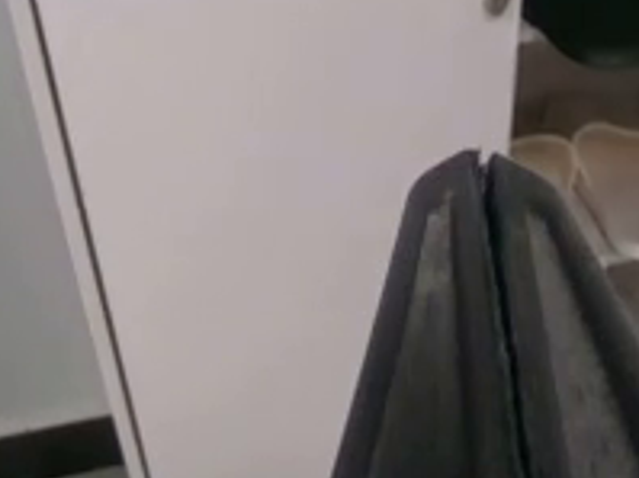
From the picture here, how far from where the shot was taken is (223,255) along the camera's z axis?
1.762 ft

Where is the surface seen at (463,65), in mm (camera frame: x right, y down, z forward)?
(69, -83, 497)

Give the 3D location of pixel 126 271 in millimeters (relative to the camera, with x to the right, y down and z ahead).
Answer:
(-94, 16, 530)

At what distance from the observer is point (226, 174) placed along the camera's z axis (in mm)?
505

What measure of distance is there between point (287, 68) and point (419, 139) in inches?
3.22

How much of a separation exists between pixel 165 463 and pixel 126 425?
4.3 centimetres

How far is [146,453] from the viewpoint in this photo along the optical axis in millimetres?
625

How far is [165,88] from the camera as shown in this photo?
468 mm

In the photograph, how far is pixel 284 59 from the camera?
0.47 m

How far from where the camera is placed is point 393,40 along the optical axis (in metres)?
0.48

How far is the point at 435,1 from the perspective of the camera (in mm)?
471

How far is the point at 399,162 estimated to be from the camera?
0.52m

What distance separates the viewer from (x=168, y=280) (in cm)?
53.9

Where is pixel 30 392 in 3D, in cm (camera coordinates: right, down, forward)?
(-24.2, 13.0, 90.7)
